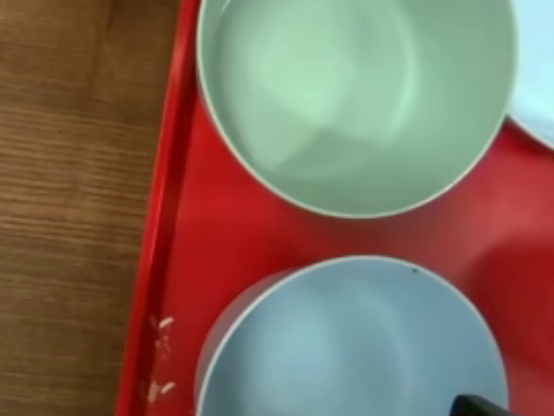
<question>How far off is the spot at x=526, y=97 from whoever took this picture?</question>
<answer>318 millimeters</answer>
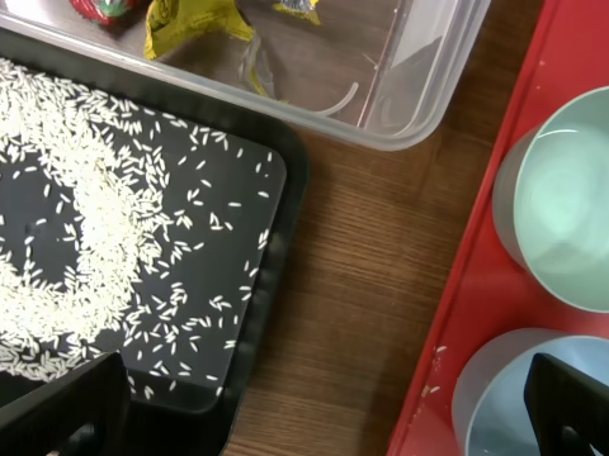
<question>How far off is the spot at x=194, y=160 from whoever took this picture?</question>
<answer>231 millimeters</answer>
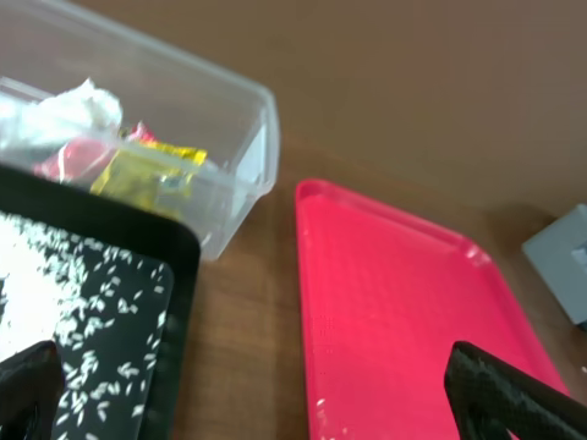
<question>How far off is the spot at x=48, y=395 from whoever took this picture?</question>
<answer>84 millimeters</answer>
